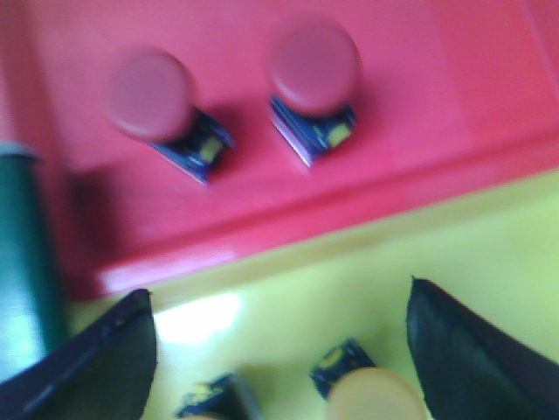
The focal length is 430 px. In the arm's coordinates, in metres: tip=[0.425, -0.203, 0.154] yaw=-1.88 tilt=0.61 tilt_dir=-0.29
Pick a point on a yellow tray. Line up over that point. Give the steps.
Yellow tray: at (260, 317)
Spot straight below the gripper: (290, 314)
Offset right in the image ≈ -0.016 m
Offset up in the image ≈ -0.001 m
Image right, in the arm's axes = (cos(yaw), sin(yaw)) = (cos(-1.88), sin(-1.88)) = (-0.304, -0.953)
Image up, in the arm's axes = (-sin(yaw), cos(yaw)) = (0.953, -0.304)
Move = offset right × image right + offset up × image up = -0.016 × (-0.304, -0.953) + (-0.001) × (0.953, -0.304) = (0.004, 0.016) m
Target = tip + move = (0.425, -0.203) + (0.004, 0.016) = (0.429, -0.187) m
Distance to move = √(0.004² + 0.016²) = 0.016 m
Lined up to begin with (within 0.02 m)? 0.016 < 0.02, so yes
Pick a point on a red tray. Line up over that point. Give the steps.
Red tray: at (457, 108)
Spot straight below the gripper: (290, 314)
Offset right in the image ≈ 0.102 m
Offset up in the image ≈ 0.117 m
Image right, in the arm's axes = (cos(yaw), sin(yaw)) = (cos(-1.88), sin(-1.88)) = (-0.304, -0.953)
Image up, in the arm's axes = (-sin(yaw), cos(yaw)) = (0.953, -0.304)
Move = offset right × image right + offset up × image up = 0.102 × (-0.304, -0.953) + 0.117 × (0.953, -0.304) = (0.080, -0.133) m
Target = tip + move = (0.425, -0.203) + (0.080, -0.133) = (0.505, -0.336) m
Distance to move = √(0.080² + (-0.133)²) = 0.155 m
Lined up to begin with (within 0.02 m)? 0.155 ≥ 0.02, so no
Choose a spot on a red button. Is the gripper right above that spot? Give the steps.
Red button: at (315, 63)
Spot straight below the gripper: (290, 314)
Offset right in the image ≈ 0.014 m
Offset up in the image ≈ 0.101 m
Image right, in the arm's axes = (cos(yaw), sin(yaw)) = (cos(-1.88), sin(-1.88)) = (-0.304, -0.953)
Image up, in the arm's axes = (-sin(yaw), cos(yaw)) = (0.953, -0.304)
Move = offset right × image right + offset up × image up = 0.014 × (-0.304, -0.953) + 0.101 × (0.953, -0.304) = (0.092, -0.044) m
Target = tip + move = (0.425, -0.203) + (0.092, -0.044) = (0.517, -0.247) m
Distance to move = √(0.092² + (-0.044)²) = 0.102 m
Lined up (within 0.02 m)? 0.102 ≥ 0.02, so no
